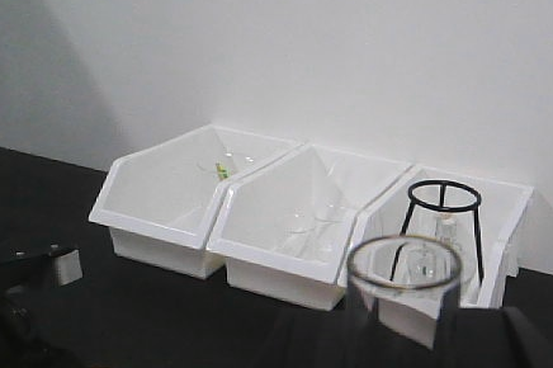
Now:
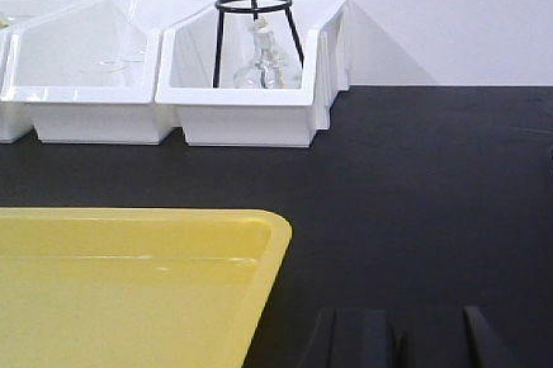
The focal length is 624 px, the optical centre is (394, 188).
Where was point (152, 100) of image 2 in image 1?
[335, 282]
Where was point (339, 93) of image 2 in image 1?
[507, 279]
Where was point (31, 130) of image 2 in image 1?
[222, 267]
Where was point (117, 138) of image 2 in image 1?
[294, 300]
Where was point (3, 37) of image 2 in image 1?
[220, 191]
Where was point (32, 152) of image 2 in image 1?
[220, 298]
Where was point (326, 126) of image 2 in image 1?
hidden
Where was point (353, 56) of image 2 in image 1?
[527, 240]
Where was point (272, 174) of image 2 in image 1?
out of view
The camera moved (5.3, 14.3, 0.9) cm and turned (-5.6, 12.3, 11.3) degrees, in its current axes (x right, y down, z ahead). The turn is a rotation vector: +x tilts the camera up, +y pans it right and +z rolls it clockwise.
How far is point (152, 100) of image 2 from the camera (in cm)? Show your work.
Same point in image 1: (335, 282)
Lens distortion: small
With the camera's turn undone = (335, 282) rotated by (5.6, -12.3, -11.3) degrees = (212, 247)
Shift in y = 247 − 100 = 147 px
Pixels from centre = 247 − 188 = 59 px
Depth = (focal length × move down − pixels from centre × move ahead) ÷ shift = (624 × 14.3 − 59 × 0.9) ÷ 147 = (8923.2 − 53.1) ÷ 147 = 8870.1 ÷ 147 = 60.3 cm
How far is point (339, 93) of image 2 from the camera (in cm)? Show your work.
Same point in image 1: (507, 279)
Lens distortion: small
With the camera's turn undone = (507, 279) rotated by (5.6, -12.3, -11.3) degrees = (381, 206)
Shift in y = 206 − 93 = 113 px
Pixels from centre = 206 − 188 = 18 px
Depth = (focal length × move down − pixels from centre × move ahead) ÷ shift = (624 × 14.3 − 18 × 0.9) ÷ 113 = (8923.2 − 16.2) ÷ 113 = 8907 ÷ 113 = 78.8 cm
